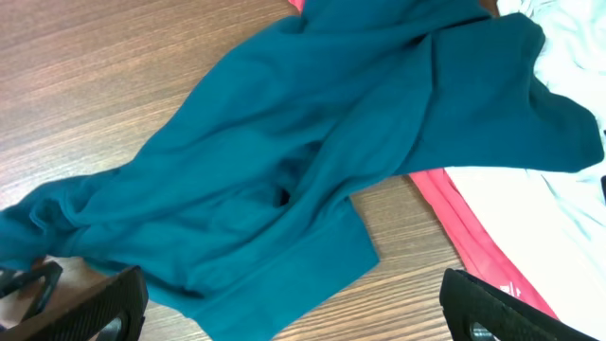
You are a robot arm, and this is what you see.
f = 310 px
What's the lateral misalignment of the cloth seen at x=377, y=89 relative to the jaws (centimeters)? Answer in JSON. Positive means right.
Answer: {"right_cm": 7.9}
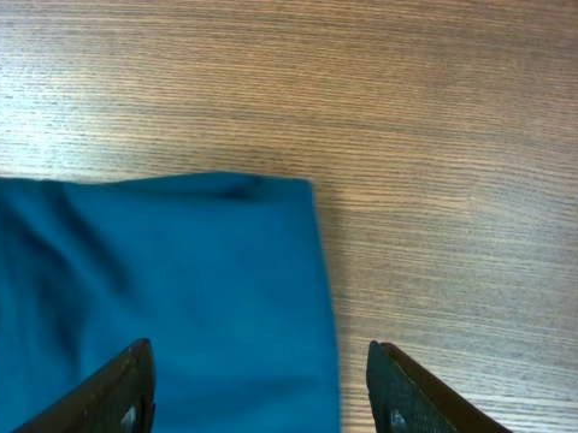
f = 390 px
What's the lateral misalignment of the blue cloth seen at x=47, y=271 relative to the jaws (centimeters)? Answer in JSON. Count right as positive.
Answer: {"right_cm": -14.1}
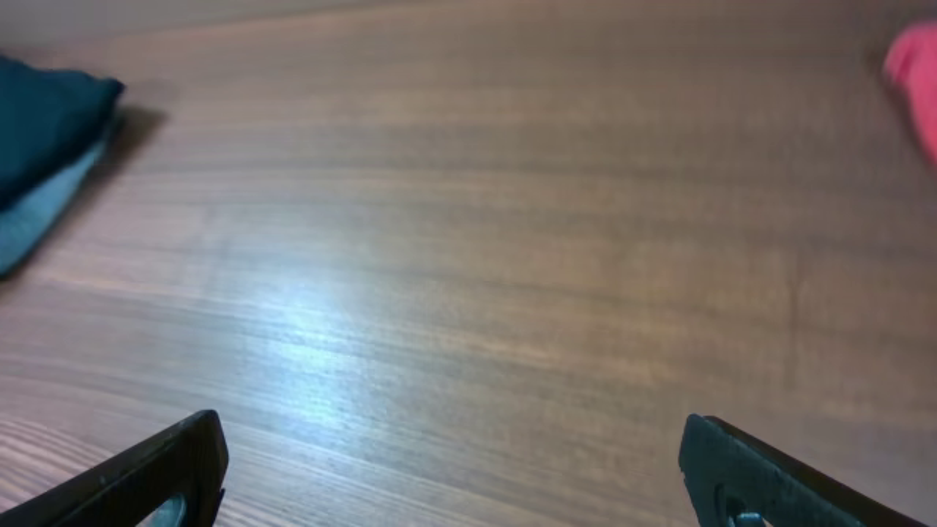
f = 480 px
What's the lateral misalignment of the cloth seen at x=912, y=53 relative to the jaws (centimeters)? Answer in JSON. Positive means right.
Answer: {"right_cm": 29.6}
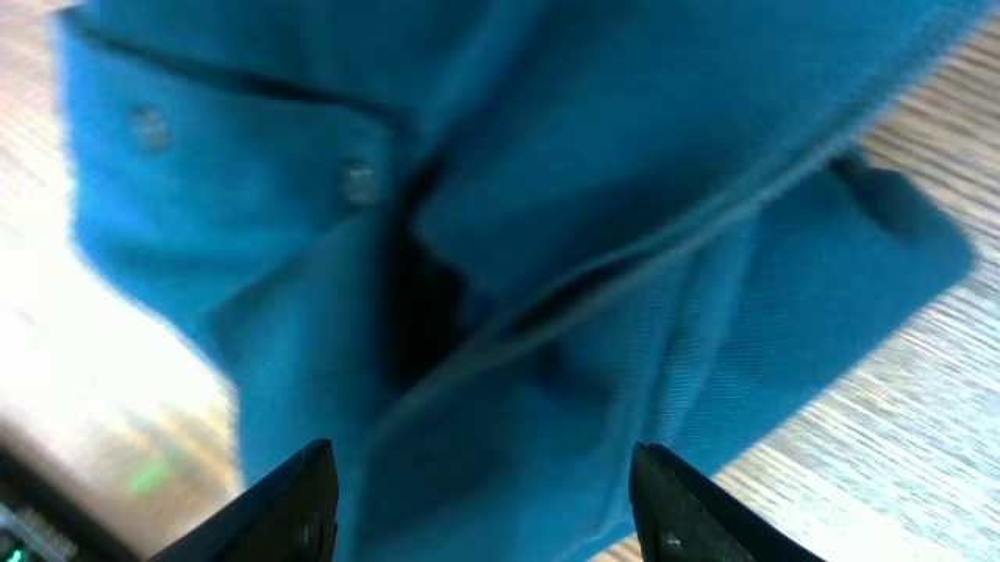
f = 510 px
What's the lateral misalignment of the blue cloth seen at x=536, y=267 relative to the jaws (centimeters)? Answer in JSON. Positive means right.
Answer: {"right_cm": 1.0}
